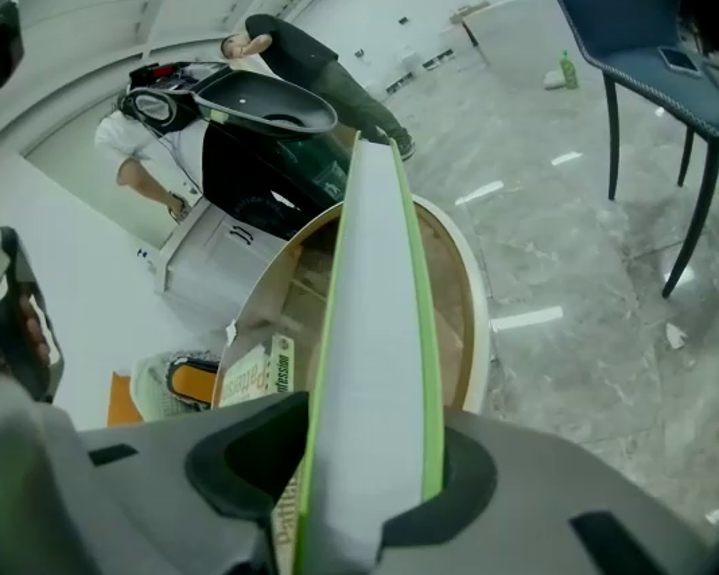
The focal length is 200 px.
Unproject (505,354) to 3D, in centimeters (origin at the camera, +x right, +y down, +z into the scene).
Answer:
(38.1, 17.0, 45.3)

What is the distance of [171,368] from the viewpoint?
0.485 metres

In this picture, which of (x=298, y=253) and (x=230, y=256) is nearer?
(x=298, y=253)

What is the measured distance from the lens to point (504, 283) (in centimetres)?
54.1

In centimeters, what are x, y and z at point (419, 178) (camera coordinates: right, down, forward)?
(35.2, -63.3, 109.3)

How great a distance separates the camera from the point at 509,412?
0.378m

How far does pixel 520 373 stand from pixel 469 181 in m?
0.816

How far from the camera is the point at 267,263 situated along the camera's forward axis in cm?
108.5

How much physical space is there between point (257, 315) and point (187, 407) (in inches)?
21.35

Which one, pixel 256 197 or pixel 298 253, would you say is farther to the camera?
pixel 256 197

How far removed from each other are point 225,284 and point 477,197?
119.4cm

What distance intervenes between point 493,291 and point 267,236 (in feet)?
3.737

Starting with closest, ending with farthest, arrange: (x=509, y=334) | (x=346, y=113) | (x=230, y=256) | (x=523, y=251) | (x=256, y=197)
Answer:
(x=509, y=334)
(x=523, y=251)
(x=256, y=197)
(x=230, y=256)
(x=346, y=113)

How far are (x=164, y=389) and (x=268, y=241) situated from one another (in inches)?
35.82

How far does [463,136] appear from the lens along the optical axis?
1015 mm

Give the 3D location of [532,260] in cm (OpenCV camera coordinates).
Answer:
(51.5, -8.4, 50.8)

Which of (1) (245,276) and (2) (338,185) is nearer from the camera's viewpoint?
(1) (245,276)

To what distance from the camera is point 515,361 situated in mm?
430

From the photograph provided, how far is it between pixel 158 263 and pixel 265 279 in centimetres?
60.3

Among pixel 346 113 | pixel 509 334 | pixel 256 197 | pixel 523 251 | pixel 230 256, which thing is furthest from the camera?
pixel 346 113

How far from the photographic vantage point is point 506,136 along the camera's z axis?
2.569ft

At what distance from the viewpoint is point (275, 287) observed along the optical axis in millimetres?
541

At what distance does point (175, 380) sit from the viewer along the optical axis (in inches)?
17.85
